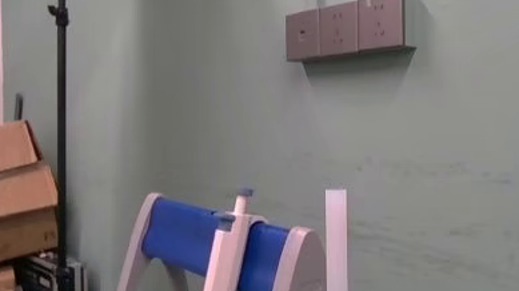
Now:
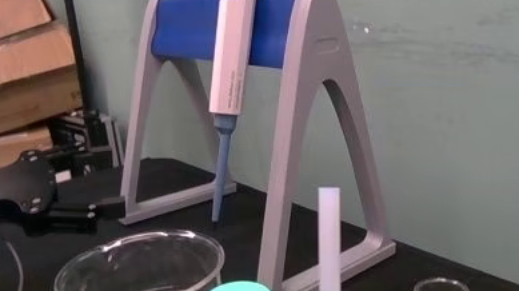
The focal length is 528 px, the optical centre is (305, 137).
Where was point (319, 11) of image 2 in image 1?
[306, 258]
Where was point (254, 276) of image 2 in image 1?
out of view
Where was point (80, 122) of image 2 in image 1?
[48, 265]
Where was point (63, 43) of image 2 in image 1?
[45, 183]
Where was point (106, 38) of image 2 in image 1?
[89, 183]
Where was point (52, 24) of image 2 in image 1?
[37, 165]
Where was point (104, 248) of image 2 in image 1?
out of view
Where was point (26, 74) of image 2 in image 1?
[2, 212]
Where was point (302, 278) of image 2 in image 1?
out of view
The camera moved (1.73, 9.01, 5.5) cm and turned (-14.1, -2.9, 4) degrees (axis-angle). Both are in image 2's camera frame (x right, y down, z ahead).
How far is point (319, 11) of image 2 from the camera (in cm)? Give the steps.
Same point in image 1: (306, 258)
Lens distortion: small
Corrected for the turn = (306, 258) rotated by (14.1, 2.9, -4) degrees = (336, 125)
Disparity in y = 125 - 11 = 114 px
Pixels from centre = 125 - 137 = -12 px
Depth = (focal length · move down - pixels from centre · move ahead) / disparity = (528 · 9.01 - (-12) · 5.5) / 114 = (4757.28 - (-66)) / 114 = 4823.28 / 114 = 42.3 cm
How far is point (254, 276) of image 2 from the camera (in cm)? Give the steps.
Same point in image 1: out of view, so can't triangulate
Depth ≈ 50.9 cm
